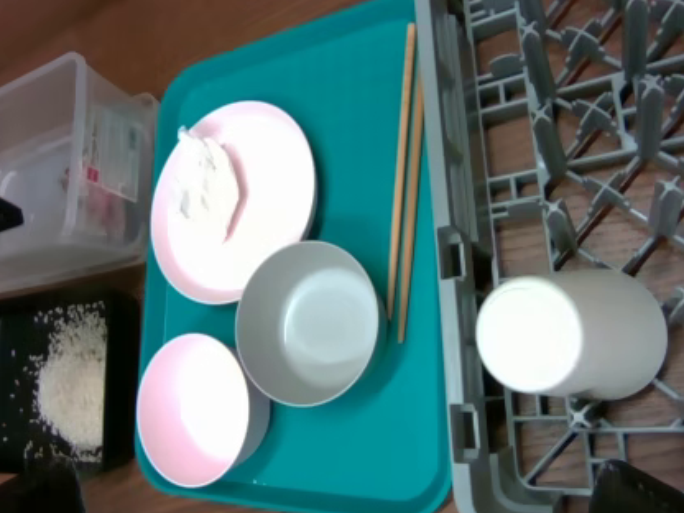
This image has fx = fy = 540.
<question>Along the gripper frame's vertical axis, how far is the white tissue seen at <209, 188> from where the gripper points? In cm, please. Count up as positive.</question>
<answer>-4.7</answer>
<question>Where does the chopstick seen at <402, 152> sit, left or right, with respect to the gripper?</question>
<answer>right</answer>
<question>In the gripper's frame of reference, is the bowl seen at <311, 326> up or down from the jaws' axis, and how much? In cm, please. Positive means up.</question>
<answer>-13.3</answer>
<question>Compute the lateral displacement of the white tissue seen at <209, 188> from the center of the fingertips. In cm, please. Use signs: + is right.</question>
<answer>-11.9</answer>
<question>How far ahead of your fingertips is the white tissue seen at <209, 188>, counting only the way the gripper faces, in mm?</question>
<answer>420</answer>
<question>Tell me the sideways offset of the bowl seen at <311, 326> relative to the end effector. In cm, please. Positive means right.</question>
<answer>-2.0</answer>
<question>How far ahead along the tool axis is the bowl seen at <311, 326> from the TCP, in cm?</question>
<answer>30.9</answer>
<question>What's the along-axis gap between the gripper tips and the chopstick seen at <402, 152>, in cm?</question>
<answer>35.0</answer>
